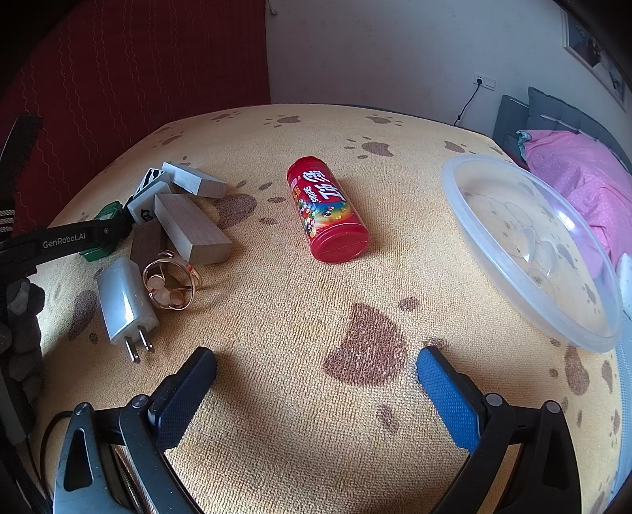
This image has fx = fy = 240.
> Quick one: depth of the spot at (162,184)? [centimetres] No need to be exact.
16
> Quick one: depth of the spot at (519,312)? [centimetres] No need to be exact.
12
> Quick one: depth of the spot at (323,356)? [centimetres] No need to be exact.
11
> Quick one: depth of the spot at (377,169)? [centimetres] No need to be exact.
22
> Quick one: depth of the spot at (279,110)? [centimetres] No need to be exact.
36
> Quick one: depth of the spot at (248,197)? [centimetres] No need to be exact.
19
